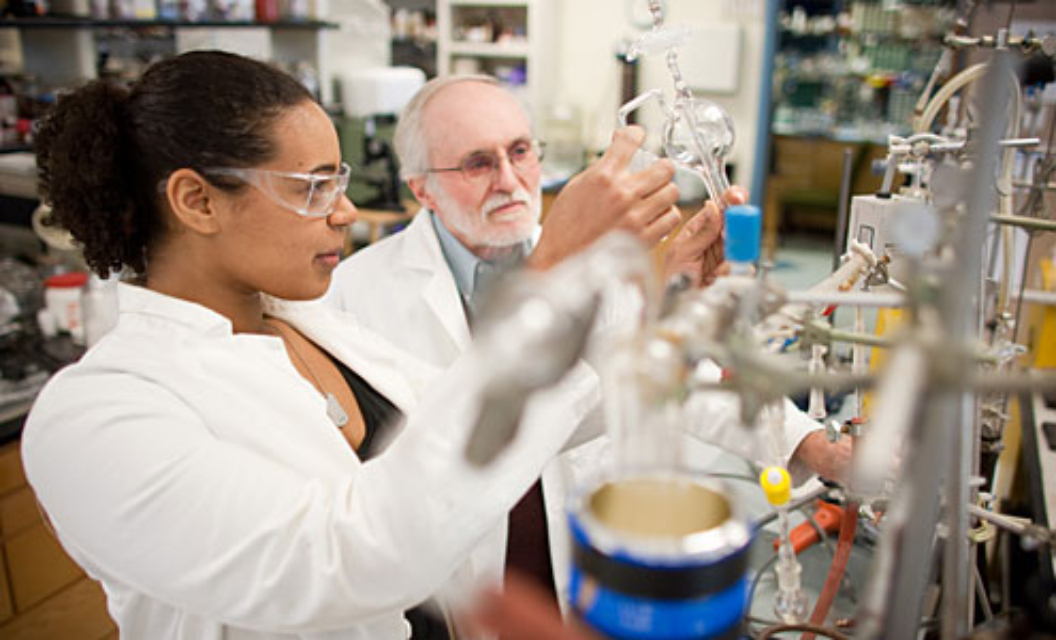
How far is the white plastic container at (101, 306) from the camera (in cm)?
241.8
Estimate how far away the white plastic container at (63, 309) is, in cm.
239.1
